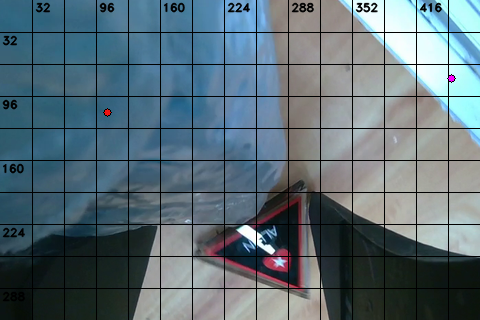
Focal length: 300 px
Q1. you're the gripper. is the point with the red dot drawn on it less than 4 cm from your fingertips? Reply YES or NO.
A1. NO.

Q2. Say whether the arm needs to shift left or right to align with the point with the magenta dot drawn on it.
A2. Right.

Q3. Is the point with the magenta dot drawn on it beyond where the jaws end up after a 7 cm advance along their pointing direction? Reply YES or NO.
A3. NO.

